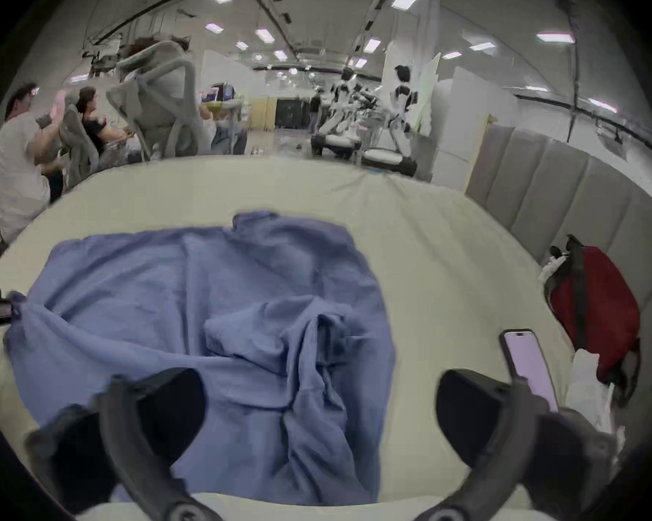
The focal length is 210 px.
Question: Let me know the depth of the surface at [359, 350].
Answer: 15.3cm

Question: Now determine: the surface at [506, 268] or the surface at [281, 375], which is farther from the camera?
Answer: the surface at [506, 268]

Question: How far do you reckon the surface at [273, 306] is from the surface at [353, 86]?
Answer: 362.0cm

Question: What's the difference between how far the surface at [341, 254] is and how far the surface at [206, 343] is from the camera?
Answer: 10.5cm

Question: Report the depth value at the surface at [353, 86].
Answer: 249.3cm

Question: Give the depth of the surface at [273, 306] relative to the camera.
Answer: 17.0cm

